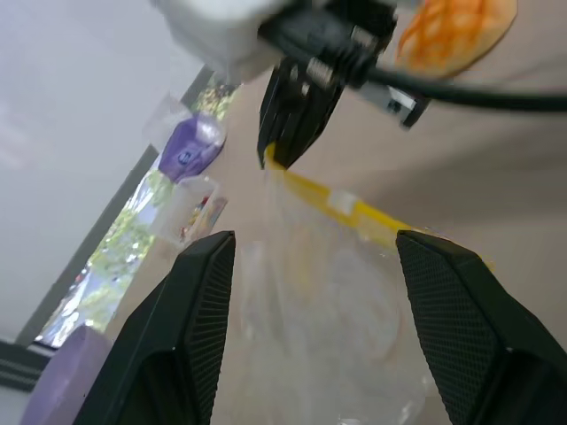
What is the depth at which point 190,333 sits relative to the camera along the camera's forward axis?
61 mm

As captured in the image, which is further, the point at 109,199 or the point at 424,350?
the point at 109,199

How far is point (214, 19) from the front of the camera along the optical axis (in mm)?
112

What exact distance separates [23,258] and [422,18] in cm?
77.7

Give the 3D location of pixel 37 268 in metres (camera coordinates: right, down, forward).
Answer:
(-0.492, 0.111, 0.685)

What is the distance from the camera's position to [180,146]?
0.501 m

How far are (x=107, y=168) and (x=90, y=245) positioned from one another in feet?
0.557

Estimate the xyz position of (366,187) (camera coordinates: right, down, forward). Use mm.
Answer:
(50, -16, 215)

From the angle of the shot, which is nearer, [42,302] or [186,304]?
[186,304]

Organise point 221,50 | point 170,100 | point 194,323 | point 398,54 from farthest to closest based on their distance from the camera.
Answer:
point 170,100
point 398,54
point 221,50
point 194,323

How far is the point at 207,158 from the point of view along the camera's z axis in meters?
0.508

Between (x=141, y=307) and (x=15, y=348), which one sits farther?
(x=15, y=348)

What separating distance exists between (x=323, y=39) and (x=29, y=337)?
80.3 cm

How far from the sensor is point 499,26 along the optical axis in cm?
21.7

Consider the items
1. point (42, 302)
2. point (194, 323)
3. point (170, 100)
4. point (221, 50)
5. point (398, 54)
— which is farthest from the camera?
point (42, 302)

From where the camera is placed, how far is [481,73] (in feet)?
0.688

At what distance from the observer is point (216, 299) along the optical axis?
77 millimetres

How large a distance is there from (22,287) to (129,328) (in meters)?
0.786

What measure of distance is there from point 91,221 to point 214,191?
1.532ft

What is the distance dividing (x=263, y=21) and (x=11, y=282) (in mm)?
780

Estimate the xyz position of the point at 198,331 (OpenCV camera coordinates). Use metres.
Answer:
(-0.016, 0.022, 0.064)

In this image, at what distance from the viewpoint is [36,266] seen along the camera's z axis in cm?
68.5

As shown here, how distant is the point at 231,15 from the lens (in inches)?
4.39
